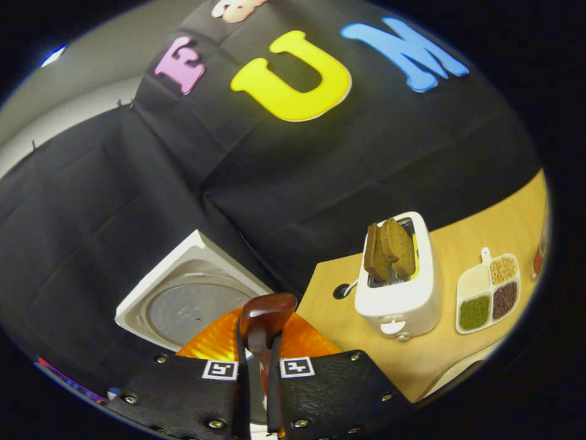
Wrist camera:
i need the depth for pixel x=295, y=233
About 71.4 centimeters.
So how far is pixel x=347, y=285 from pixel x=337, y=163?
Best guess: 38.6 centimeters.
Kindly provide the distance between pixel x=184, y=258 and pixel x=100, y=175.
Approximately 89.0 centimeters.
